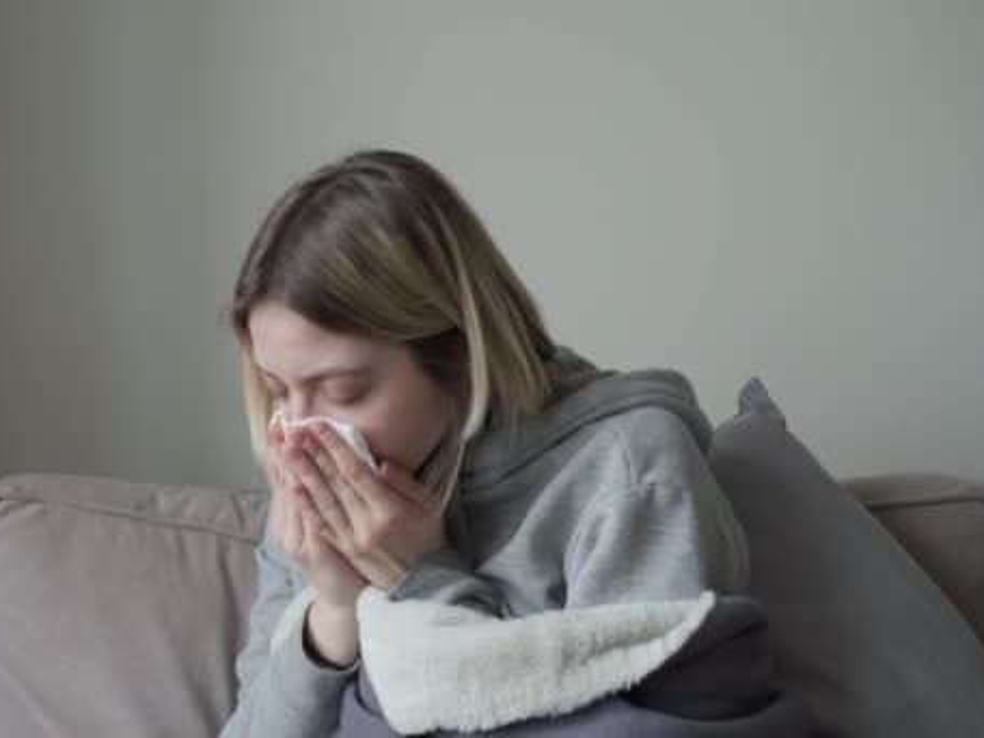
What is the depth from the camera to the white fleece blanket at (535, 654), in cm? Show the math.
Edges: (357, 607), (711, 612)
Actual span across the line of sight ≈ 26.7 cm
Span in pixels = √((711 − 357)² + (612 − 607)²) = 354 px
Focal length ≈ 1060 px
Depth = focal length × actual span ÷ span in pixels = 1060 × 26.7 ÷ 354 = 79.9 cm
